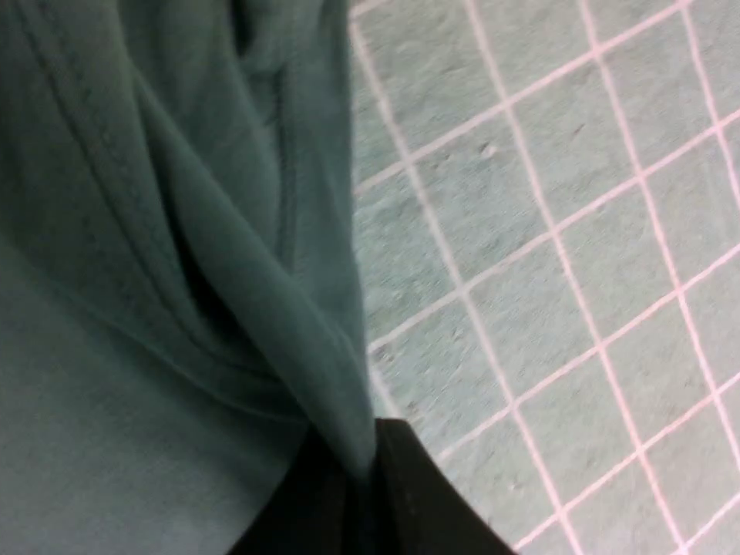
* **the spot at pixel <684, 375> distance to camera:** 28.2 cm
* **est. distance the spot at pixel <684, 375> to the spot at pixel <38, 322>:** 23.6 cm
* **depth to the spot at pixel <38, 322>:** 17.3 cm
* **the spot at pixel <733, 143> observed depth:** 27.8 cm
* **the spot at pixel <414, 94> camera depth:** 22.3 cm
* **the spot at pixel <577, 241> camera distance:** 25.5 cm
